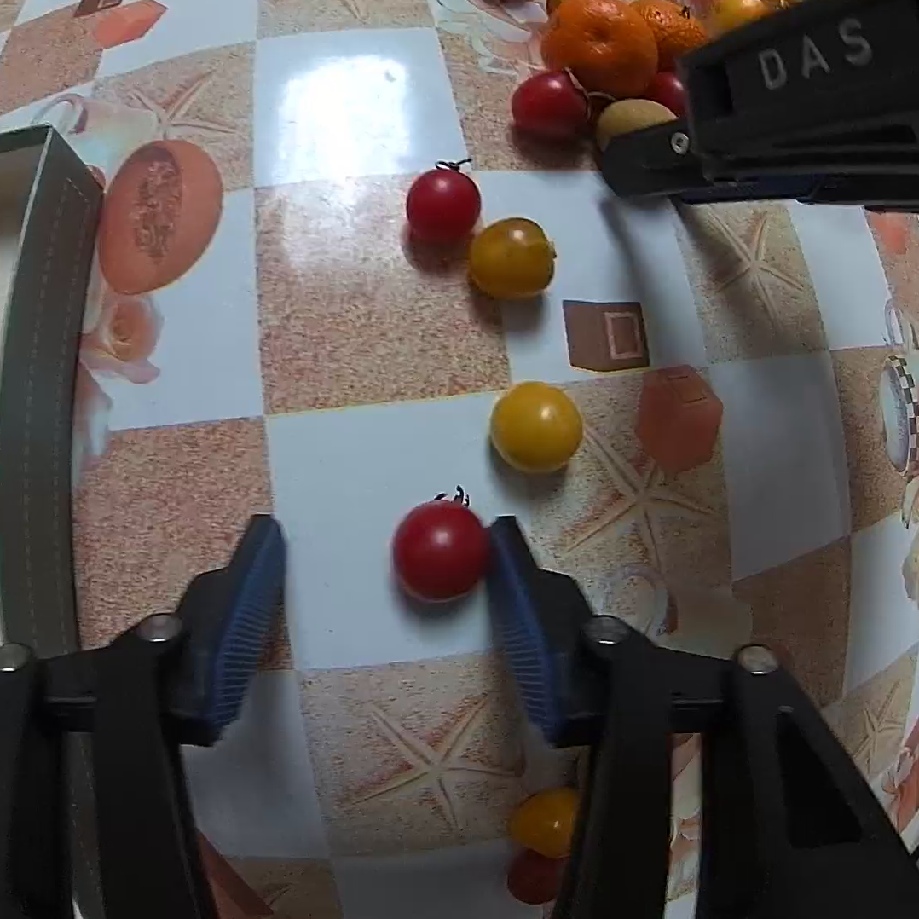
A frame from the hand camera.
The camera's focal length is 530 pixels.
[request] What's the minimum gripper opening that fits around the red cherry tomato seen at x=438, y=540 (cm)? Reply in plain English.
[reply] Just about 2.2 cm.
